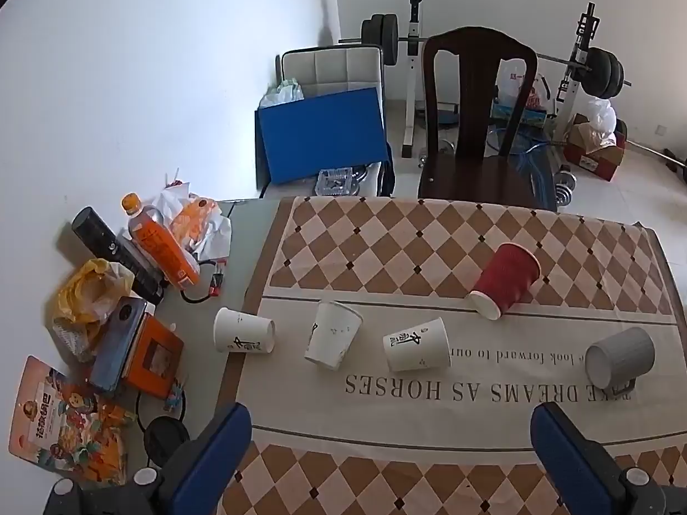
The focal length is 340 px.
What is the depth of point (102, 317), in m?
0.408
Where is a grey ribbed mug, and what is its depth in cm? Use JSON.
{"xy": [619, 356], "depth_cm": 42.8}
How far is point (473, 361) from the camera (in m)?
0.521
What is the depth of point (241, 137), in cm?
94.9
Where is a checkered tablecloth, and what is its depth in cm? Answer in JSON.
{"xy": [441, 483], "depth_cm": 43.0}
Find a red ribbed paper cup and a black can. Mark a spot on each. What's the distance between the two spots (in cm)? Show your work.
Red ribbed paper cup: pixel (505, 280), depth ≈ 51.4 cm
Black can: pixel (114, 253), depth ≈ 44.5 cm
Gap in the image plane ≈ 66.1 cm
Depth gap = 51.4 - 44.5 = 6.9 cm
Total distance = sqrt(gap in the image plane^2 + depth gap^2) = sqrt(66.1^2 + 6.9^2) = 66.5 cm
